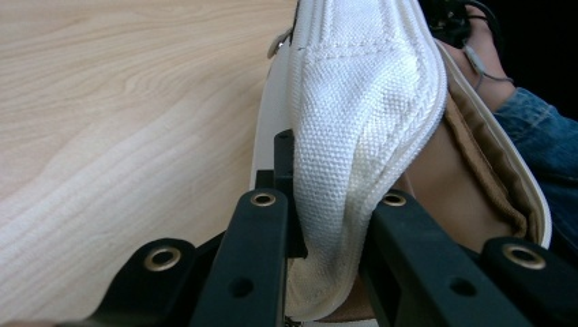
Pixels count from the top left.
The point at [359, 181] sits 8.0 cm from the camera.
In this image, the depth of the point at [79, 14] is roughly 24.0 cm.
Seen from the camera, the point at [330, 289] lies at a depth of 8.7 cm.
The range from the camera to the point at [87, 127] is 19.1 cm.
